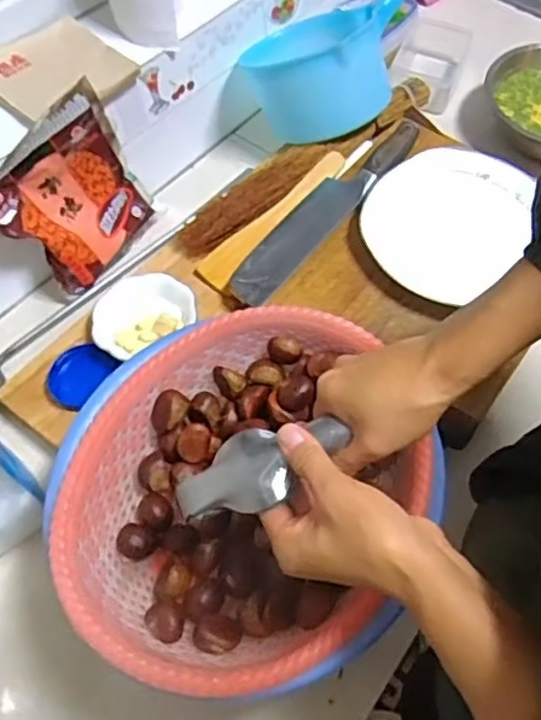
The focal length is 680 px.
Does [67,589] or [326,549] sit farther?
[67,589]

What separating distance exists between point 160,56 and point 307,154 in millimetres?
182

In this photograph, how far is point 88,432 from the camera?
54.3cm

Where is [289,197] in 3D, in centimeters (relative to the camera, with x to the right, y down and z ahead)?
(2.4, -18.1, 74.2)

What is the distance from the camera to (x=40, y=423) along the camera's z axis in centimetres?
67.2

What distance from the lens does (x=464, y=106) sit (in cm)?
86.9

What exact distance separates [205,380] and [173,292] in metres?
0.15

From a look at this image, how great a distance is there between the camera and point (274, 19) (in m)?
0.82

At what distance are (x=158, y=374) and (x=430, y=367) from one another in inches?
9.72

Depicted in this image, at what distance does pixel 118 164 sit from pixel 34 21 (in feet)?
0.52

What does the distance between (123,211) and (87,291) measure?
10.2 centimetres

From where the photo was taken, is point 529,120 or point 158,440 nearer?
point 158,440

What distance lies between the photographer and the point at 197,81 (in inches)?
30.48

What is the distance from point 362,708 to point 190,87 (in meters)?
0.64

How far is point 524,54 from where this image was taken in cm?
81.2

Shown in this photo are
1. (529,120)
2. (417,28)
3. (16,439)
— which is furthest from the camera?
(417,28)

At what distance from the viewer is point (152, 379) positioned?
56.5 cm

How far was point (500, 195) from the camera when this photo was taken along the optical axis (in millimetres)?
696

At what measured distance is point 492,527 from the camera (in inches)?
16.84

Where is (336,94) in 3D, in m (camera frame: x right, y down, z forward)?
(0.077, -0.305, 0.753)

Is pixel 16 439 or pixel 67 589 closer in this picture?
pixel 67 589

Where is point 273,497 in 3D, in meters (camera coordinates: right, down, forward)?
(0.005, 0.083, 0.435)

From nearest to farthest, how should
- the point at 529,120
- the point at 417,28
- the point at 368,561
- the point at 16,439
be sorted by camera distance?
1. the point at 368,561
2. the point at 16,439
3. the point at 529,120
4. the point at 417,28
